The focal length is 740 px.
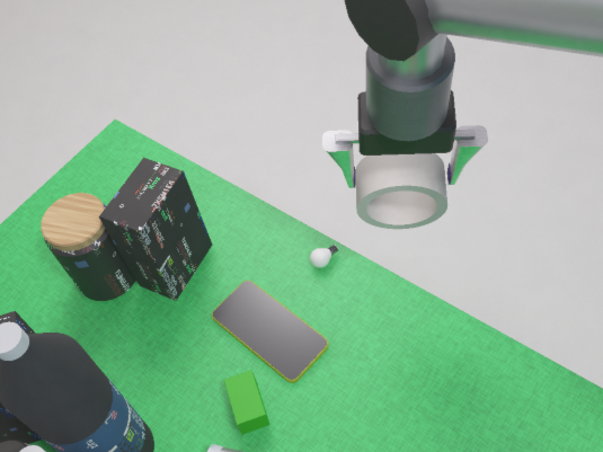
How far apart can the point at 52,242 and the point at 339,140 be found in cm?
41.1

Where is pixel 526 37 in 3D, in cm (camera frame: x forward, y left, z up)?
(47.0, -14.3, 11.9)

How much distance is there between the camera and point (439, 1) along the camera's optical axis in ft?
1.65

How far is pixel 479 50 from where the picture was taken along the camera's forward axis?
216.1 centimetres

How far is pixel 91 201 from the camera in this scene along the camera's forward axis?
94.5 cm

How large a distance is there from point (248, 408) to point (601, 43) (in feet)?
1.95

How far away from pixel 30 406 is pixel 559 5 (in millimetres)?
553

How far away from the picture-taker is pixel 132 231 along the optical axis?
882 millimetres

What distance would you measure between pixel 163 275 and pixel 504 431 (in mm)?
462

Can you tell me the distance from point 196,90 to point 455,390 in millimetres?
1524

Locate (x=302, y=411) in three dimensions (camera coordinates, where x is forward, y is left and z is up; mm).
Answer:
(899, -1, -228)

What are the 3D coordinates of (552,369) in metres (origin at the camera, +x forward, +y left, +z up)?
(0.893, -0.306, -0.174)

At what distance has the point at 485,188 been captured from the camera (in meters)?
1.88

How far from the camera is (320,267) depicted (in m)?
1.00

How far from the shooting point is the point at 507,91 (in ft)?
6.75

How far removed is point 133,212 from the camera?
0.89 m

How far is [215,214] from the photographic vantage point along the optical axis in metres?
1.09

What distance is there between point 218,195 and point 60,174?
26.4 cm
